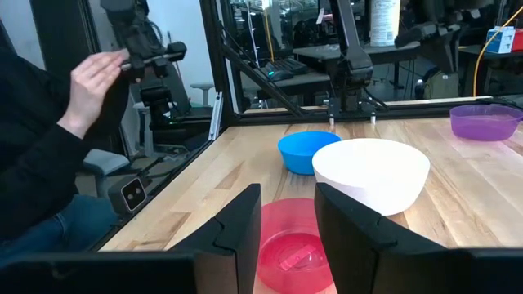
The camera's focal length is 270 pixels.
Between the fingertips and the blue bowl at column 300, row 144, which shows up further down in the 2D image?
the fingertips
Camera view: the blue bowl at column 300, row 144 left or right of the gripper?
right
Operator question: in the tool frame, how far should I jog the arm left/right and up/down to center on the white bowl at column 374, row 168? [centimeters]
17.1 right / 13.0 down
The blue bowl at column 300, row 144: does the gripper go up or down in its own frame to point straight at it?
down
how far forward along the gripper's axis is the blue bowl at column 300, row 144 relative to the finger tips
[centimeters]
42.3
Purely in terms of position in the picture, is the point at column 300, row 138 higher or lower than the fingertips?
higher
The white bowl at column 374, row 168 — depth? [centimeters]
43.9
